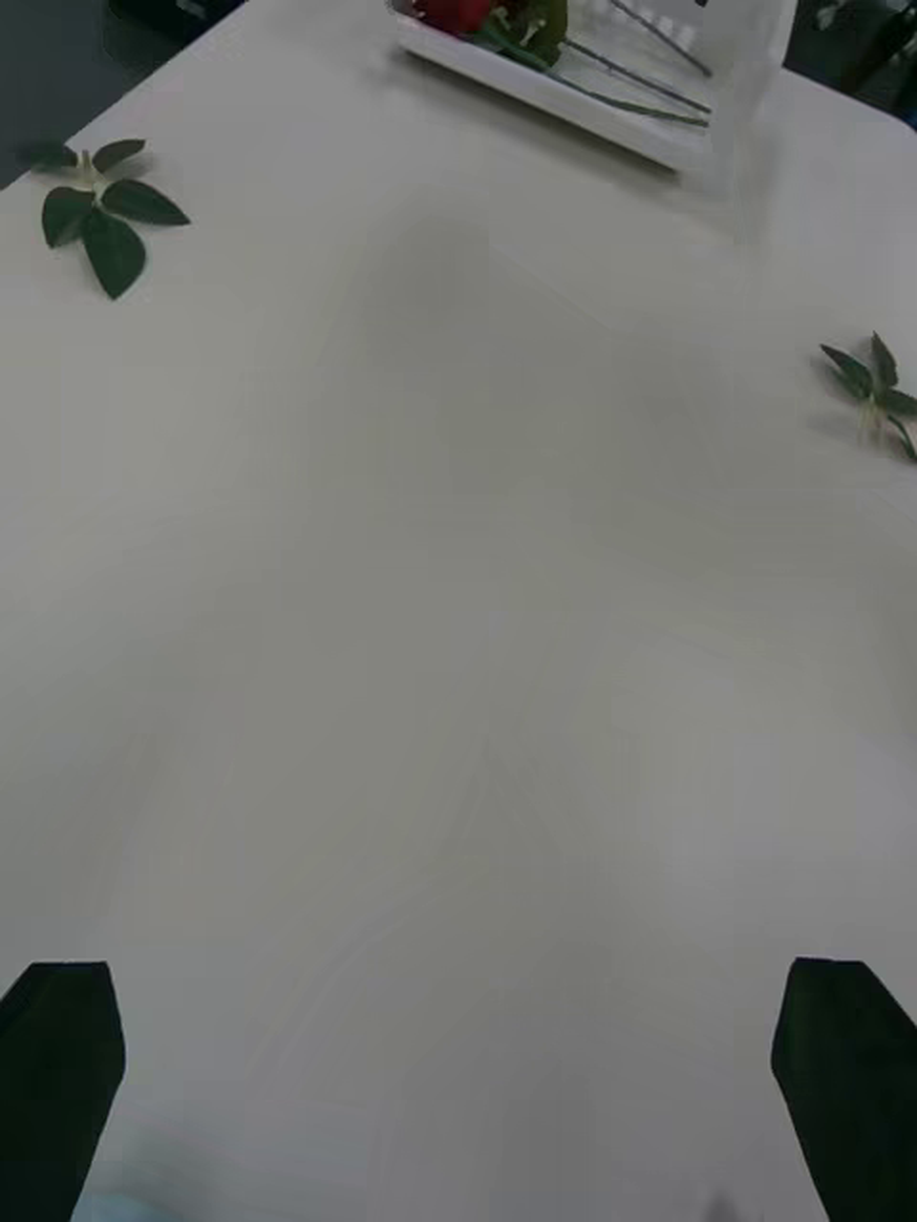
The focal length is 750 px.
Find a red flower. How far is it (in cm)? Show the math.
Position in the image: (459, 20)
Edges: (421, 18), (486, 18)
Size in pixels = 486 - 421 = 65 px
True size ≈ 6.2 cm
Depth = focal length * true size / size in pixels = 750 * 6.2 / 65 = 71.5 cm
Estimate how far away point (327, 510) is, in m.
0.438
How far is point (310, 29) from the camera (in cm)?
69.7
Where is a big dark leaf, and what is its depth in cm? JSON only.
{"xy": [113, 252], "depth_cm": 49.2}
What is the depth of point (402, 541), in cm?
44.0
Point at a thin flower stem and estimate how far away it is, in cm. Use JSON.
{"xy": [572, 44], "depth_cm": 77.4}
